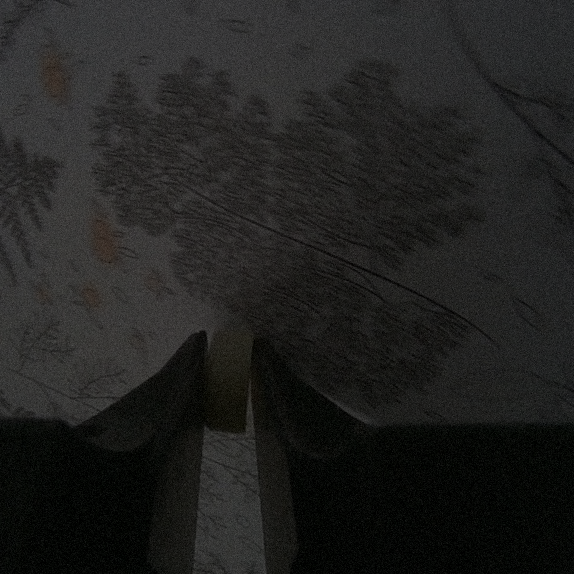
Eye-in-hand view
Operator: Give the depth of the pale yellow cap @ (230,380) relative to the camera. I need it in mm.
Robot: Approximately 134 mm.
